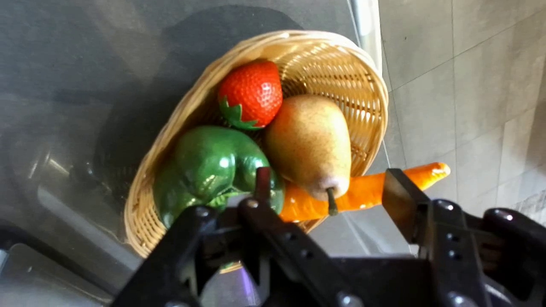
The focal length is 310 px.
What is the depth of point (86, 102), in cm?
22.1
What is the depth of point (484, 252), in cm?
11.5
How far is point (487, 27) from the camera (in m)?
1.370
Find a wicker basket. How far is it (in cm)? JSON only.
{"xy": [375, 81], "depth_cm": 20.1}
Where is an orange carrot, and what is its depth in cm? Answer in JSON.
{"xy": [362, 192], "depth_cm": 21.2}
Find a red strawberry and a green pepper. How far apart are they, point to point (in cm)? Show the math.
Red strawberry: pixel (251, 94), depth ≈ 18.8 cm
Green pepper: pixel (209, 166), depth ≈ 17.8 cm
Offset in the image plane ≈ 4.9 cm
Depth offset = 18.8 − 17.8 = 1.0 cm
Distance = √(offset in the image plane² + depth offset²) = √(4.9² + 1.0²) = 5.0 cm
